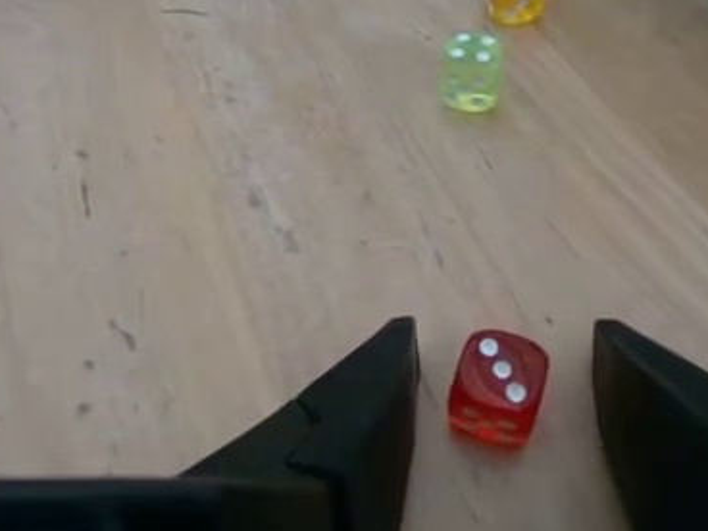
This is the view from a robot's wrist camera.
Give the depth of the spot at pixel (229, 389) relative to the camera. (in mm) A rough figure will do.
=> 108
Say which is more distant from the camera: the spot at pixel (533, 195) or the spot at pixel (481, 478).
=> spot at pixel (533, 195)
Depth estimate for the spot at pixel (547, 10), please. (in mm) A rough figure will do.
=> 163
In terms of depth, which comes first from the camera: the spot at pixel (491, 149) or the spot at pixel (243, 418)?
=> spot at pixel (243, 418)
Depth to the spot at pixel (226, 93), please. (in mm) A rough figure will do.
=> 150
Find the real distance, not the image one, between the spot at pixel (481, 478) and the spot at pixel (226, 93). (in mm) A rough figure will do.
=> 103
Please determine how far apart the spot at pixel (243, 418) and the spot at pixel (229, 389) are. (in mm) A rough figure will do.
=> 6
